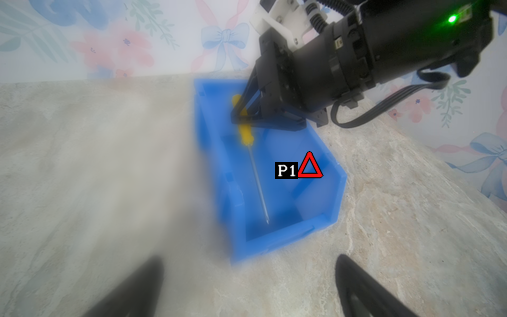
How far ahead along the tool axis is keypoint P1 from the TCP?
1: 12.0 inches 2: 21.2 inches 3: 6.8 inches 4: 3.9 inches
3
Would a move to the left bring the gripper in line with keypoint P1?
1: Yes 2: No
2
